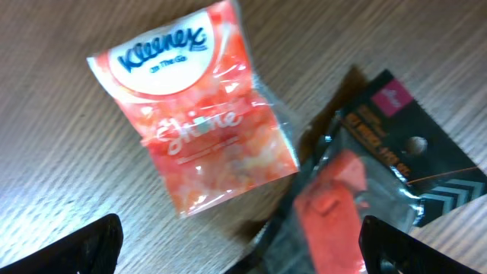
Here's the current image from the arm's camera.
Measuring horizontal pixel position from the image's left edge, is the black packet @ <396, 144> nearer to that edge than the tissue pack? No
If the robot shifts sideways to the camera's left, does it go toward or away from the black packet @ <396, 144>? Away from
